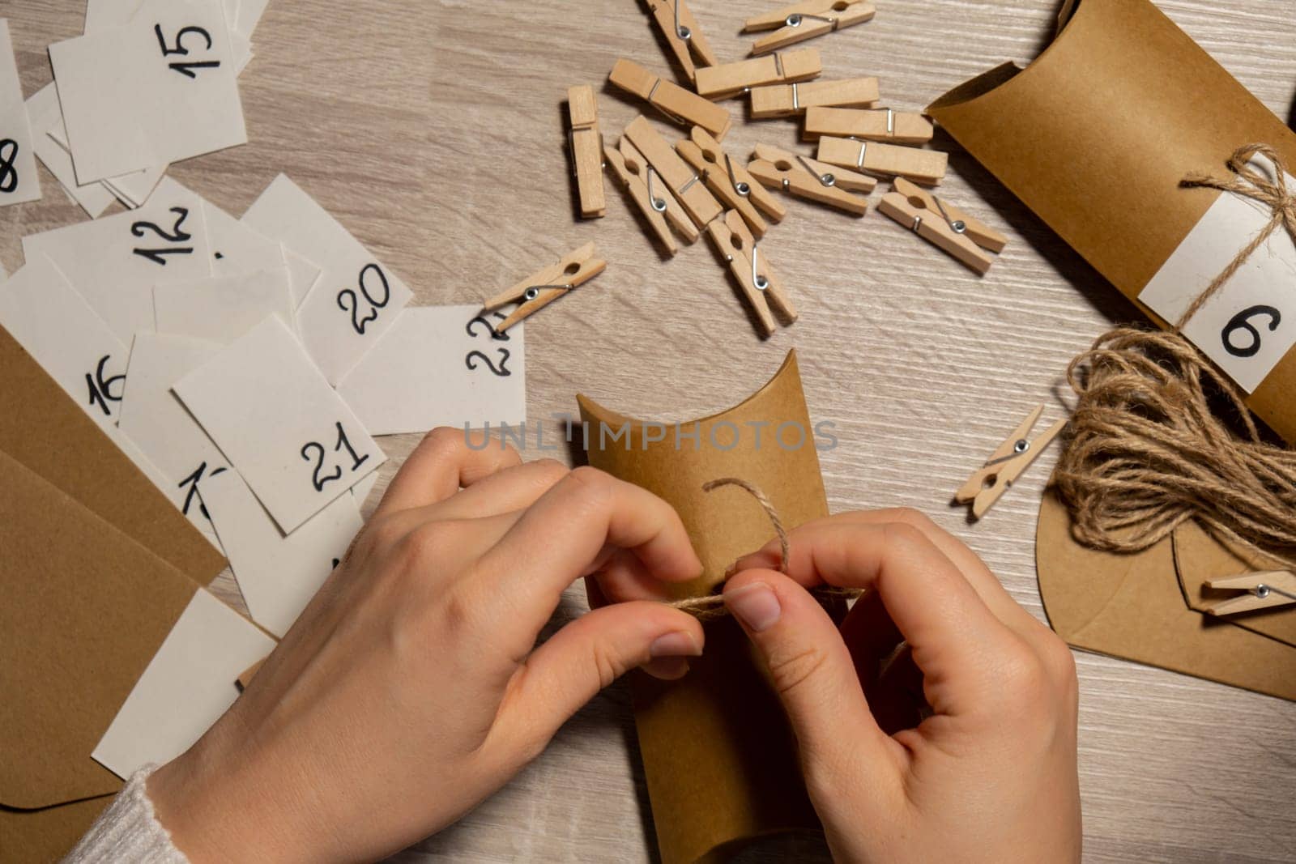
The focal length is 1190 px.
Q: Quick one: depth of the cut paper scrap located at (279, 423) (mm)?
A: 329 mm
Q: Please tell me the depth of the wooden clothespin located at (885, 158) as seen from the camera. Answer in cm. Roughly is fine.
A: 33 cm
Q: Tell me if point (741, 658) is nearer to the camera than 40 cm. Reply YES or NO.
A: YES
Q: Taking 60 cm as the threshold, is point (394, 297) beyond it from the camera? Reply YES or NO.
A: NO
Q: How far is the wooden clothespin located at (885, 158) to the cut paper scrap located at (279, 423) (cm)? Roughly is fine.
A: 18 cm
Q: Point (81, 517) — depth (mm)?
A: 327 mm
